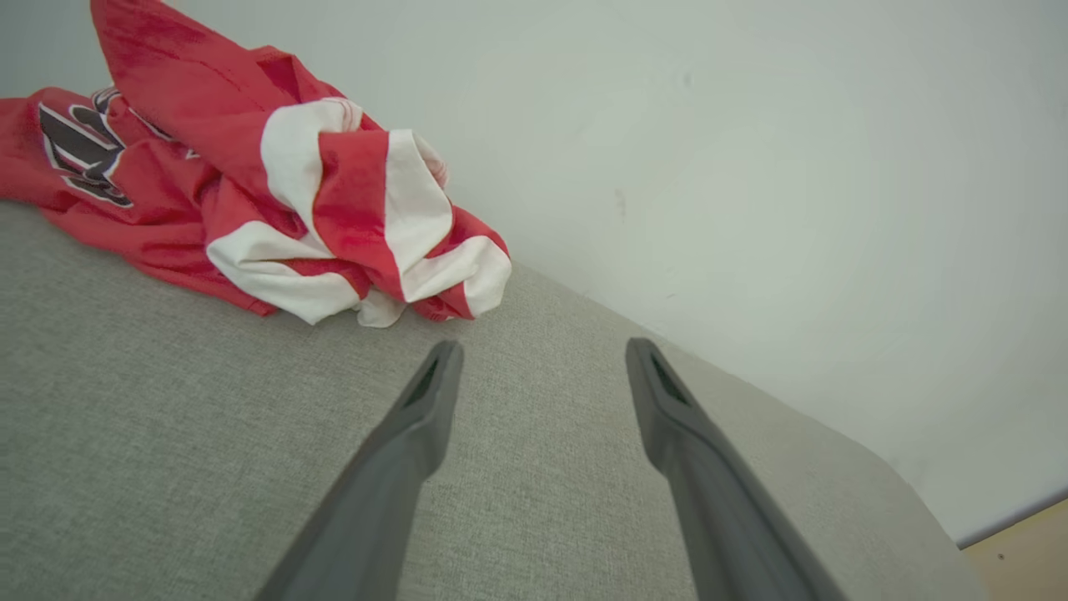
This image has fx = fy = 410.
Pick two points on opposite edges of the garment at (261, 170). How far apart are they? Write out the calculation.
True size ≈ 12.8 cm
Endpoints: (212, 294), (304, 66)
Size in pixels = √((304 - 212)² + (294 - 66)²) = 246 px
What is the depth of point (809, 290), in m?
0.623
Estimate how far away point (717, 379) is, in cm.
41.4
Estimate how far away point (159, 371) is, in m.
0.161
